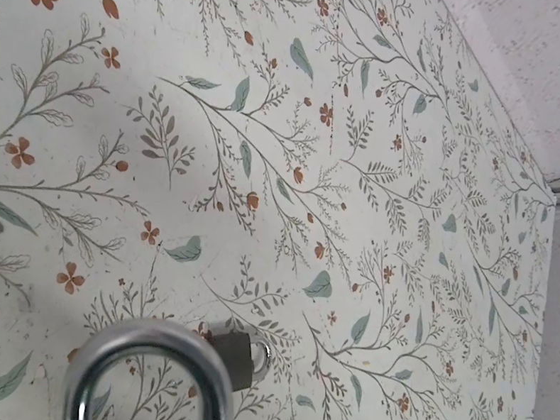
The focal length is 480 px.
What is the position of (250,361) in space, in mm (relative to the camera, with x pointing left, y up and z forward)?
(20, -88, 297)

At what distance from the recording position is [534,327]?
28.35 inches

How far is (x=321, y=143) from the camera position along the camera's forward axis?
397mm

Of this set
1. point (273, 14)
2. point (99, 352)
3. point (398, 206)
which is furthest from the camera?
point (398, 206)

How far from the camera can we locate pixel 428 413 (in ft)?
1.606

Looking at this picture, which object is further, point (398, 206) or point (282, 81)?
point (398, 206)

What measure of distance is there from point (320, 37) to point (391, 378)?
0.897ft

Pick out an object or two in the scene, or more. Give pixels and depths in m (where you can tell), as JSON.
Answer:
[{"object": "small grey padlock", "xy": [238, 355]}, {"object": "steel shackle", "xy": [141, 341], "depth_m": 0.081}]

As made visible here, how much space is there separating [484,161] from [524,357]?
236mm

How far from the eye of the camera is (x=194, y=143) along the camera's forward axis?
0.959 feet

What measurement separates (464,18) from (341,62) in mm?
282

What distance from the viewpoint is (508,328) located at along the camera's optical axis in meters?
0.653

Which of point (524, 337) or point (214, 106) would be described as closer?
point (214, 106)

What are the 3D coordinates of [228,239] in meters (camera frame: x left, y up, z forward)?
(0.035, -0.018, 0.308)

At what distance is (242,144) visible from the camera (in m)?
0.326

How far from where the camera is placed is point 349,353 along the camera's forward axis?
40.0cm

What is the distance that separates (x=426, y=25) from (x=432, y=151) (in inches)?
4.80

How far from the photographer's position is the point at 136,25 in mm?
266
